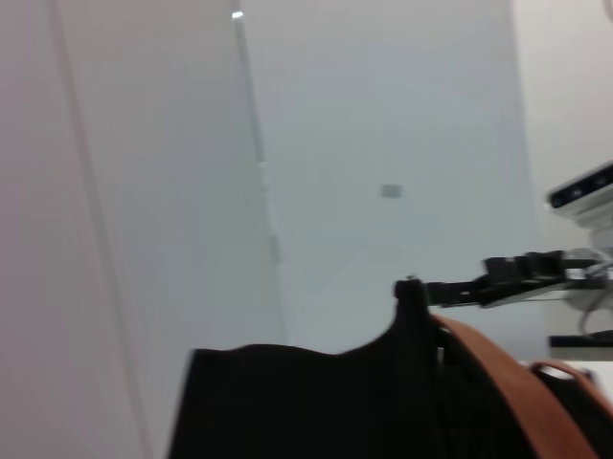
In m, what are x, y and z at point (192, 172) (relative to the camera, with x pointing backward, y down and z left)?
(-0.775, -0.080, 0.143)

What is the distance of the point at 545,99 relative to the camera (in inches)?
93.92

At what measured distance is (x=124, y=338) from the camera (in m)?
0.649

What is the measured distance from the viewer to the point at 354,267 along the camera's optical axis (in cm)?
94.4

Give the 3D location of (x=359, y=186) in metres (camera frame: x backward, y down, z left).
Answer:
(-0.921, -0.072, -0.094)

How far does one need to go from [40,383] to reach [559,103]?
7.647ft

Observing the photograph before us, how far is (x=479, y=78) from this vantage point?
2.790 feet

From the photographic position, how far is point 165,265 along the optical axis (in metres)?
0.720

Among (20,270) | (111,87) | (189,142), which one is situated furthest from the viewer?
(189,142)

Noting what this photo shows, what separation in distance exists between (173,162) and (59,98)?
0.188m

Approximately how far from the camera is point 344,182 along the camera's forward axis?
0.927 meters

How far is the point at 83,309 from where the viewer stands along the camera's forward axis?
593 millimetres

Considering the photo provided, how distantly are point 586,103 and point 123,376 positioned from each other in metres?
2.265

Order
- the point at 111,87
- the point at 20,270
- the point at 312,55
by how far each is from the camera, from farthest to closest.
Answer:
the point at 312,55 > the point at 111,87 > the point at 20,270

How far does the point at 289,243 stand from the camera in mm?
968

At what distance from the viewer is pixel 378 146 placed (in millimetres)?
902

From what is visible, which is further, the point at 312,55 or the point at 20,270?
the point at 312,55

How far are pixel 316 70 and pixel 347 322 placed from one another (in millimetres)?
409

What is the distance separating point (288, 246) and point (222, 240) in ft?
0.519

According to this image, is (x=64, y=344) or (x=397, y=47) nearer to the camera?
(x=64, y=344)

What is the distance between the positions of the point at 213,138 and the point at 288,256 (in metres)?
0.252

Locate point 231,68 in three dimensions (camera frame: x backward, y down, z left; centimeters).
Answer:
(-88.2, -24.8, 10.4)

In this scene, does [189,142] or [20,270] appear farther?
[189,142]
